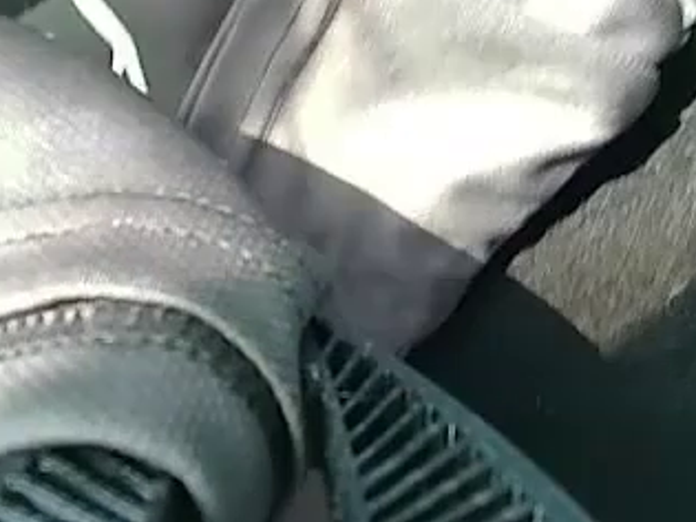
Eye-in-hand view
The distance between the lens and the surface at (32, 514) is 9.6 cm.
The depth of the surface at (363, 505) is 10.0 cm.
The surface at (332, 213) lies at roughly 20.2 cm from the camera.
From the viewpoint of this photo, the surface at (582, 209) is 24.2 cm away.
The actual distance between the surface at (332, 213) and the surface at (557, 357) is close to 7.5 cm.
